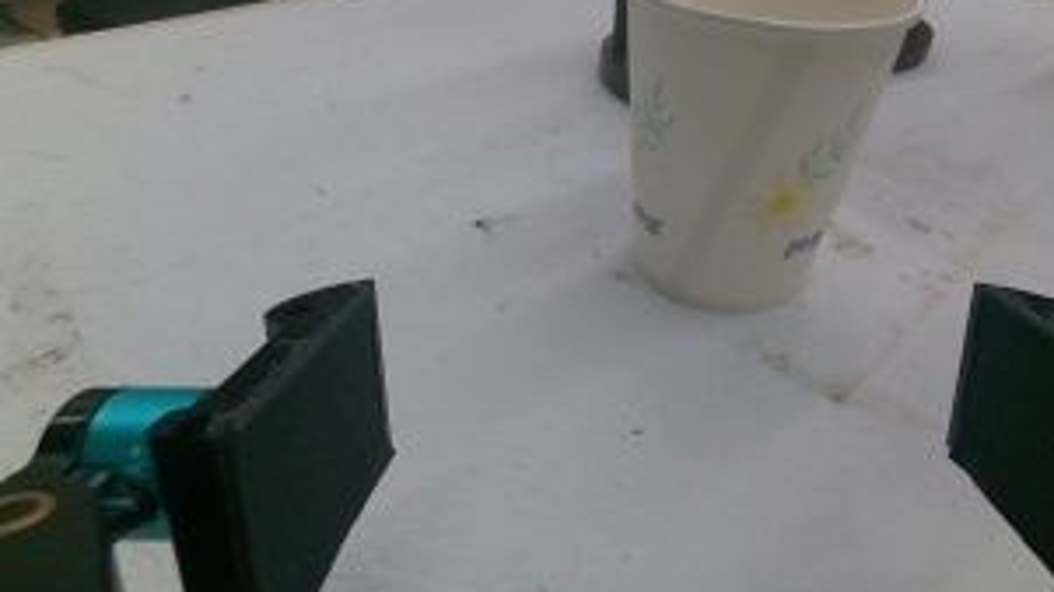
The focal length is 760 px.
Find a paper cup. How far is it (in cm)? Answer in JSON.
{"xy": [768, 29], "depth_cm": 16.0}
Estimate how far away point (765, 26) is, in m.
0.16
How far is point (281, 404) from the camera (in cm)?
7.6
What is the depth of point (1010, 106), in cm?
35.5
